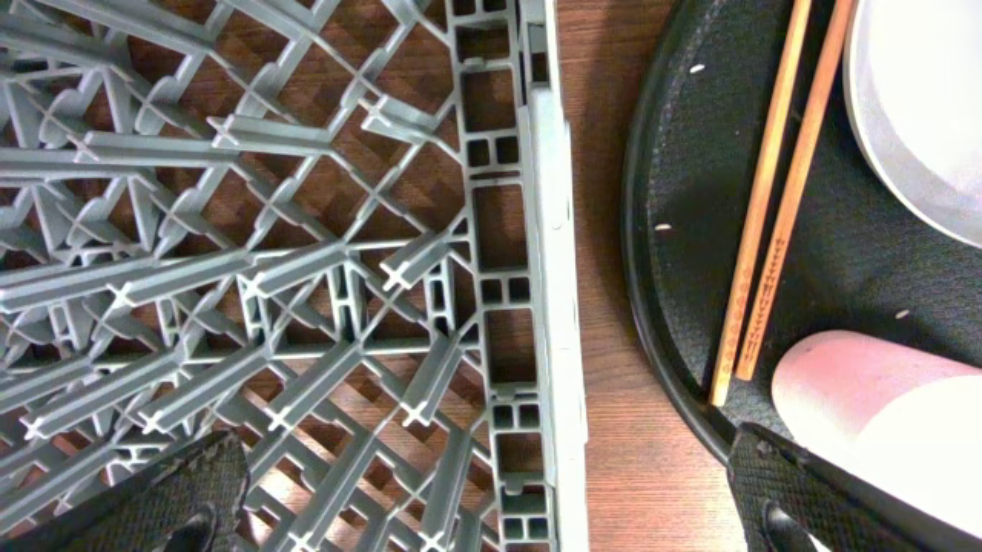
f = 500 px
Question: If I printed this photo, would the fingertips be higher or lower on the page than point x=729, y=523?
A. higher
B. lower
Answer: A. higher

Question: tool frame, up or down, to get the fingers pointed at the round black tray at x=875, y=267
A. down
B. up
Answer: A. down

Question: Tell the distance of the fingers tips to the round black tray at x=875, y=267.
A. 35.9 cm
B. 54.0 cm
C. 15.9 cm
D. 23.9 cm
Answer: D. 23.9 cm

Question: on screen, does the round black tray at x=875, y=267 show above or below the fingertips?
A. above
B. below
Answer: A. above

